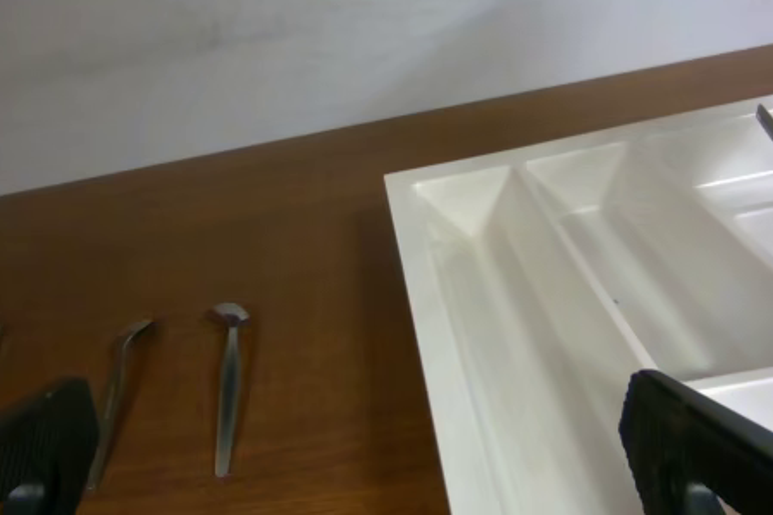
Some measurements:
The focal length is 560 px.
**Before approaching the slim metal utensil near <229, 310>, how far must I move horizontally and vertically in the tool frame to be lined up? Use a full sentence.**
To line the gripper up with the slim metal utensil near <229, 310> in its own frame, it should move 3.7 inches to the left and 6.5 inches down.

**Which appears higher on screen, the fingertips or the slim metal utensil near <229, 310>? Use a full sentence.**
The slim metal utensil near <229, 310> is higher in the frame.

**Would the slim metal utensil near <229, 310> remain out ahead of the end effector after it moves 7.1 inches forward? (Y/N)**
Y.

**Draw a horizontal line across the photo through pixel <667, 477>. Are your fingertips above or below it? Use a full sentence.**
The fingertips appear above pixel <667, 477> in the photo.

